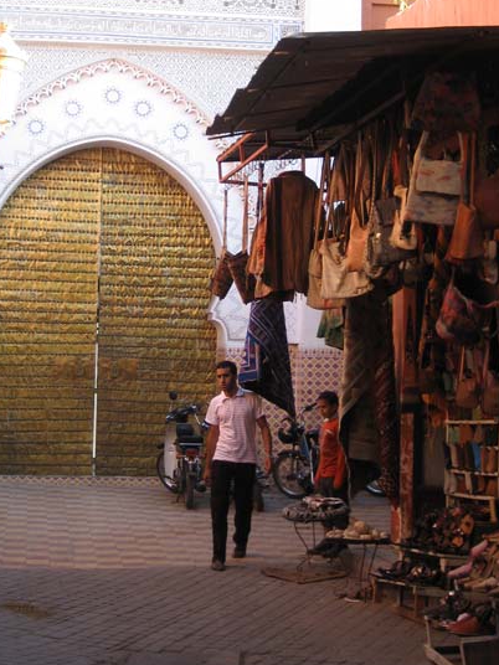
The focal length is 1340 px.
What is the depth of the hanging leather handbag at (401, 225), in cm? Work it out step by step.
Opposite edges: (403, 186), (403, 254)
True size: about 33.3 cm
Size in pixels = 254 - 186 = 68 px
Depth = focal length * true size / size in pixels = 1340 * 33.3 / 68 = 656.2 cm
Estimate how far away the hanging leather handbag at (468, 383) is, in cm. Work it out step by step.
Opposite edges: (469, 348), (466, 409)
True size: about 33.7 cm
Size in pixels = sqrt((469 - 466)^2 + (409 - 348)^2) = 61 px
Depth = focal length * true size / size in pixels = 1340 * 33.7 / 61 = 740.3 cm
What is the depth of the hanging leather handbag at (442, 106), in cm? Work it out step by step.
Opposite edges: (412, 109), (481, 109)
True size: about 32.7 cm
Size in pixels = 481 - 412 = 69 px
Depth = focal length * true size / size in pixels = 1340 * 32.7 / 69 = 635.0 cm
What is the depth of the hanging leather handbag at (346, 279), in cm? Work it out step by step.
Opposite edges: (335, 240), (335, 301)
True size: about 34.7 cm
Size in pixels = 301 - 240 = 61 px
Depth = focal length * true size / size in pixels = 1340 * 34.7 / 61 = 762.3 cm
